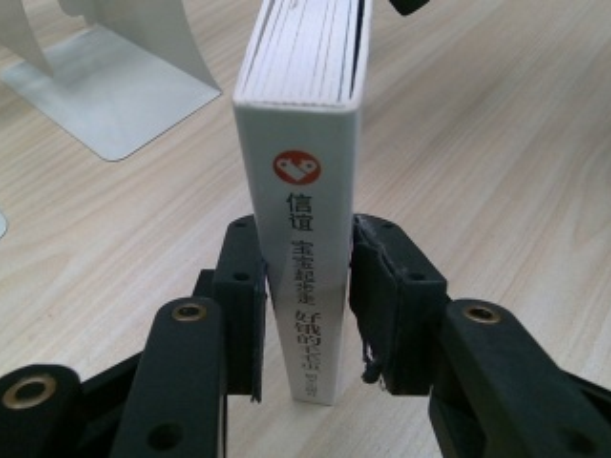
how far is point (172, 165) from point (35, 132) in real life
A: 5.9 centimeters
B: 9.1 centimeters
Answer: B
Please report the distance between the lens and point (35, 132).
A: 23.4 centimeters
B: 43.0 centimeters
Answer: A
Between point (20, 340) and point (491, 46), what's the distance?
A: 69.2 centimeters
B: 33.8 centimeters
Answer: B
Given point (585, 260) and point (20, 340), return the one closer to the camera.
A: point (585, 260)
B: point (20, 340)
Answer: B
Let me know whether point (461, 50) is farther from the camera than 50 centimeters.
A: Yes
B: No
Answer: B
